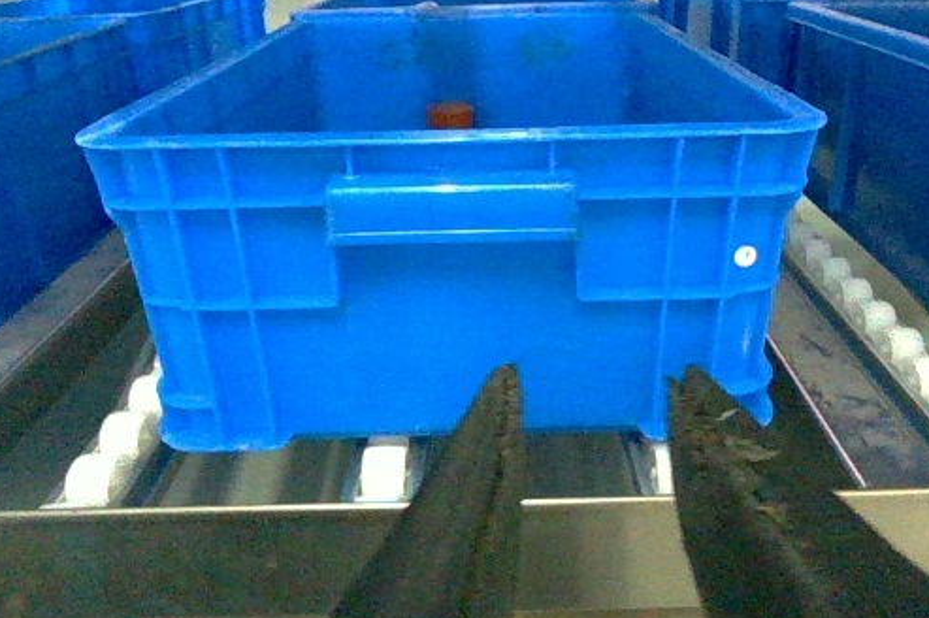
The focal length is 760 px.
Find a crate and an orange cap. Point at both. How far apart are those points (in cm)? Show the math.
Crate: at (342, 260), depth ≈ 32.8 cm
Orange cap: at (451, 113), depth ≈ 69.9 cm
Gap across the image ≈ 14.2 cm
Depth gap = 69.9 - 32.8 = 37.1 cm
Total distance = √(gap across the image² + depth gap²) = √(14.2² + 37.1²) = 39.7 cm
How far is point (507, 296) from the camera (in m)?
0.338
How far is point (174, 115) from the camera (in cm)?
39.4
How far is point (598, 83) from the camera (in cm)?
71.3
